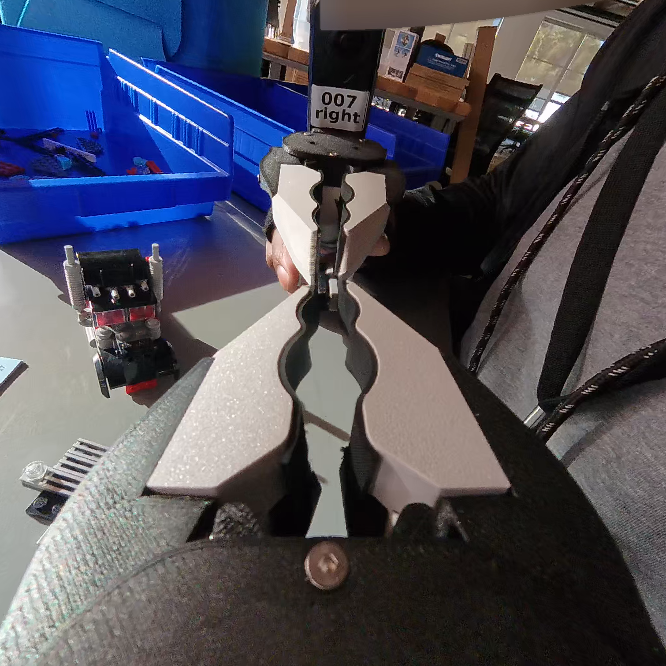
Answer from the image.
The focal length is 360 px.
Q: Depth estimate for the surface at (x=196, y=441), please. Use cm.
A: 7.3
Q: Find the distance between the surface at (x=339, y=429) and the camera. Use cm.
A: 22.3
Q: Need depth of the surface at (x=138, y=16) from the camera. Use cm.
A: 46.8
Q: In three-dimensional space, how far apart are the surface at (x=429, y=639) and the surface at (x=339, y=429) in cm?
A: 17.9
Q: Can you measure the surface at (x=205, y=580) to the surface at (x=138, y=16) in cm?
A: 67.4
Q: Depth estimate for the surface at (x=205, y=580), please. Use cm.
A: 4.9
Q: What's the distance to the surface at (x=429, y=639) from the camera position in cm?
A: 4.5
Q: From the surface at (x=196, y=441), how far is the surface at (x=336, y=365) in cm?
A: 19.4
